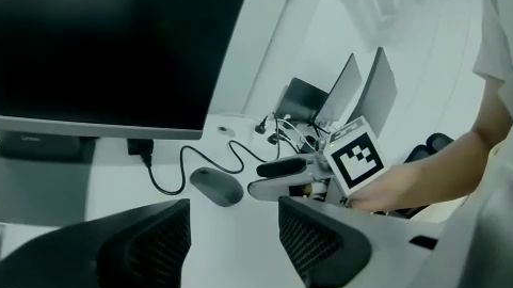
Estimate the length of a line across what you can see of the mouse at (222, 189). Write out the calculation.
Physical size ≈ 10.8 cm
Endpoints: (197, 168), (238, 202)
Size in the image = sqrt((238 - 197)^2 + (202 - 168)^2) = 53 px
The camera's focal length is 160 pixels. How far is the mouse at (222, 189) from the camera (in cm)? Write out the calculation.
Depth = focal length * physical size / size in the image = 160 * 10.8 / 53 = 32.6 cm
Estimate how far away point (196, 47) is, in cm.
17.2
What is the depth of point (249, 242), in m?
0.23
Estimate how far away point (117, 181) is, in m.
0.23
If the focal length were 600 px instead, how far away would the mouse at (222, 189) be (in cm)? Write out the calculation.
Depth = focal length * physical size / size in the image = 600 * 10.8 / 53 = 122.3 cm
